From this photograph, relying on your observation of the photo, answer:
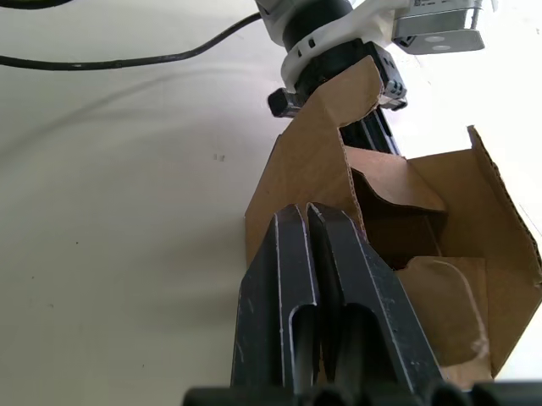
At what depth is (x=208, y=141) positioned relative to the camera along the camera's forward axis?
0.22 m

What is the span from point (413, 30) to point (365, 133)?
0.06 meters

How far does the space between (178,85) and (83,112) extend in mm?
67

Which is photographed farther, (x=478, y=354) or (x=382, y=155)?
(x=382, y=155)

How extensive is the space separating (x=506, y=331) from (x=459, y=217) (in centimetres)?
4.2

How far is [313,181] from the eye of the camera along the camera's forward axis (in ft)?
0.36

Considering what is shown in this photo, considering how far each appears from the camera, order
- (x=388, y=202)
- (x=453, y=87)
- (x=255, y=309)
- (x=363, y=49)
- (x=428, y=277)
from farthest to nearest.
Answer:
(x=453, y=87) → (x=363, y=49) → (x=388, y=202) → (x=428, y=277) → (x=255, y=309)

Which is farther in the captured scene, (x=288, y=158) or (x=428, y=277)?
(x=288, y=158)

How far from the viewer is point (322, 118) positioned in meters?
0.11

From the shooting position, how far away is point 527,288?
3.90 inches

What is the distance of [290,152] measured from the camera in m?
0.12

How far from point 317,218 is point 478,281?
67 millimetres

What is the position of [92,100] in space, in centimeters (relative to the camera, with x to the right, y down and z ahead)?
(-12.1, -6.8, 21.9)

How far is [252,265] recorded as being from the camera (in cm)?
6.9

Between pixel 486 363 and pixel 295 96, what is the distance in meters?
0.14

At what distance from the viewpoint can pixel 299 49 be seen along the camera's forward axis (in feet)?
0.61

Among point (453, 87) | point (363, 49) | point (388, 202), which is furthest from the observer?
point (453, 87)

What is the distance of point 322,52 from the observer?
18.1 centimetres

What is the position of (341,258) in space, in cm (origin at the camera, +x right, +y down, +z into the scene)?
(1.4, 1.2, 6.7)

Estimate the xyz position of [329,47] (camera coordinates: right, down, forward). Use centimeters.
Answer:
(3.1, -8.4, 17.9)

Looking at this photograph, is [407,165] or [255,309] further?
[407,165]

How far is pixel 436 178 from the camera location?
0.13 m

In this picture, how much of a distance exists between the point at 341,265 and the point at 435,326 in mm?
30
